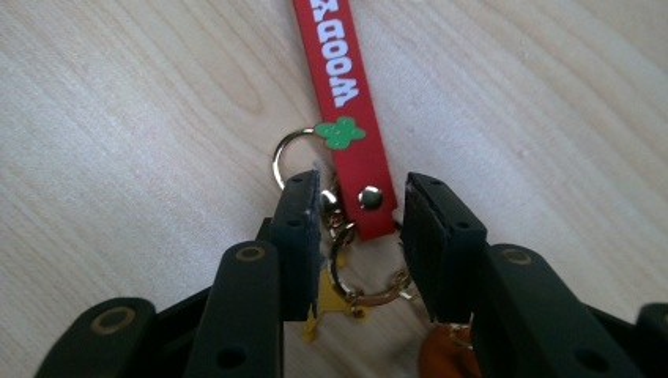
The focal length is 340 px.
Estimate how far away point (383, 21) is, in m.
0.11
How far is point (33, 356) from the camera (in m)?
0.11
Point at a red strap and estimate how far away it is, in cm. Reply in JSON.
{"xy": [344, 82], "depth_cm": 10.5}
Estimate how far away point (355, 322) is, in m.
0.12
